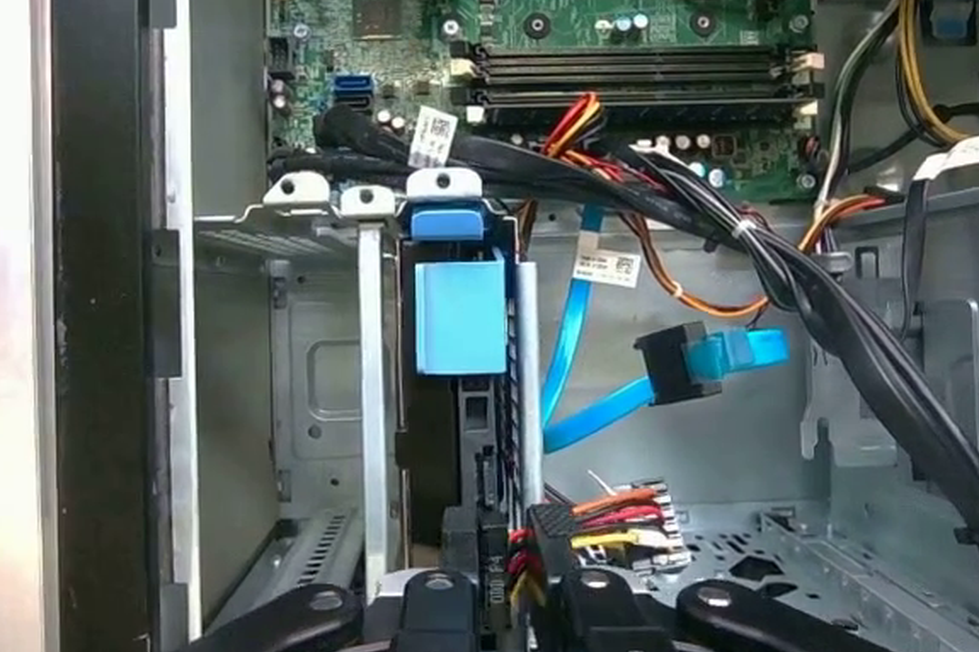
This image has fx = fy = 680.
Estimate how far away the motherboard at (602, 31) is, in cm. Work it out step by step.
Physical span ≈ 24.4 cm
Opposite edges: (268, 31), (812, 31)
Apparent span = 812 − 268 = 544 px
Depth = focal length × physical span / apparent span = 680 × 24.4 / 544 = 30.5 cm
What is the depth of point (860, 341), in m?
0.202
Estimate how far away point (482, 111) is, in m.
0.279
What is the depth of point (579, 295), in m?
0.260
